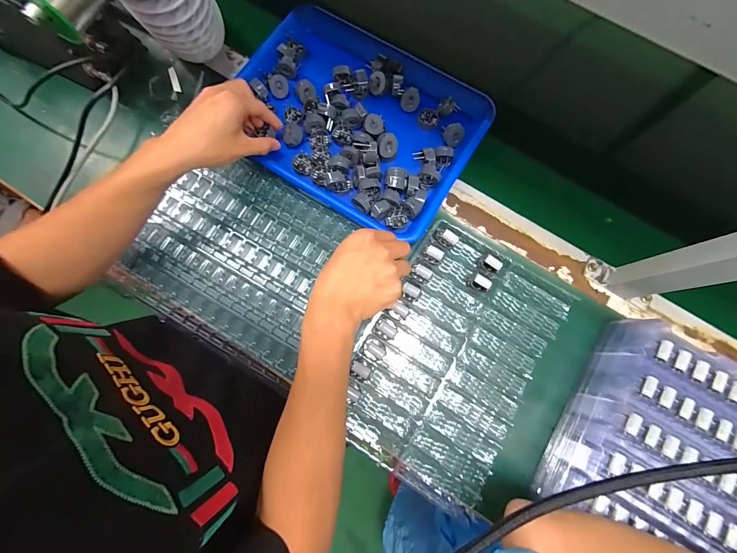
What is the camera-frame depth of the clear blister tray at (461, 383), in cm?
39.8
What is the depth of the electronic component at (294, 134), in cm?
44.1
